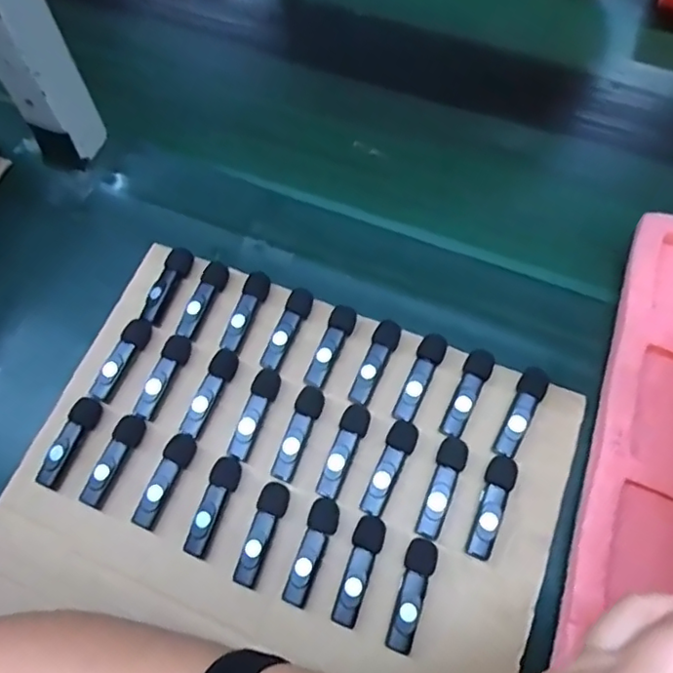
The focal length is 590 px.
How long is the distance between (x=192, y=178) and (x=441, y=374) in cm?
27.6

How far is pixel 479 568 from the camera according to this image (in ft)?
1.246

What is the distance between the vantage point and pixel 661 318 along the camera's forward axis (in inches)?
16.62

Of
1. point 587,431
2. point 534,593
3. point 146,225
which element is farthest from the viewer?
point 146,225

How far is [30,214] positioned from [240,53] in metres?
0.428

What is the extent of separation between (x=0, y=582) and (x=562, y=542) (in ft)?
1.185

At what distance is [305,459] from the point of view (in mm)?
403

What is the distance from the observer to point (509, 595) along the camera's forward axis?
372 mm

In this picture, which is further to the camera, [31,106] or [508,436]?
[31,106]

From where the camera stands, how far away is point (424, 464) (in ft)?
1.316

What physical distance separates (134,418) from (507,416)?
25.8cm

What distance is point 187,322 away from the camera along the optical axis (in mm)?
433

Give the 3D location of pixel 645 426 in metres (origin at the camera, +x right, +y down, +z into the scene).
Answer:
(0.205, 0.060, 0.400)

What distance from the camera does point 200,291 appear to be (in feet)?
1.459

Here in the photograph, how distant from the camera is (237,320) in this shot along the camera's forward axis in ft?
1.418

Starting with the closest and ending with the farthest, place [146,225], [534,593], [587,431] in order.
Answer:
[534,593]
[587,431]
[146,225]

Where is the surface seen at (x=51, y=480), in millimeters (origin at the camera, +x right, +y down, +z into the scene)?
(-195, 98, 396)

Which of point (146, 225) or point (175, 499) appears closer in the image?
point (175, 499)

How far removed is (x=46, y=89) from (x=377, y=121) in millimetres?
291

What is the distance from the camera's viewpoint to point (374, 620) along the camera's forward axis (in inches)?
14.63

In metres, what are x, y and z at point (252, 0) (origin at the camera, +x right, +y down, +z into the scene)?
(-0.150, -0.597, 1.040)

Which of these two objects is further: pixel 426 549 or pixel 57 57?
pixel 57 57

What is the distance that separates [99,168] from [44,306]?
5.13 inches
